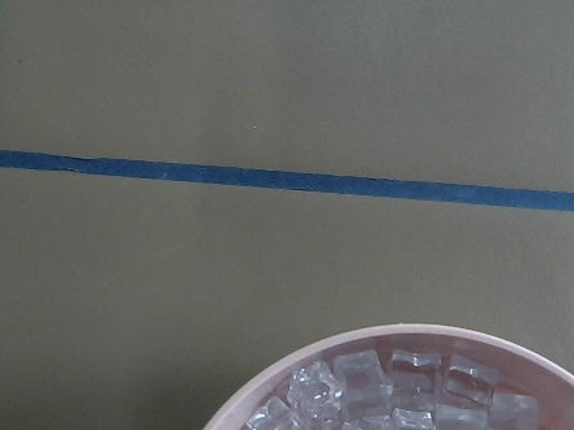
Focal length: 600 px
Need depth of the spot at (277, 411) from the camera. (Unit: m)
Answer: 0.272 meters.
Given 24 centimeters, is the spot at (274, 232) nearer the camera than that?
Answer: No.
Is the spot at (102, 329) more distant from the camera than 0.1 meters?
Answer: Yes.
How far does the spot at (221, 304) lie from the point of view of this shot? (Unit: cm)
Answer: 33.6 centimeters.
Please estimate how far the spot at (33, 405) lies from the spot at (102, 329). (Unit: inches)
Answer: 2.3 inches.
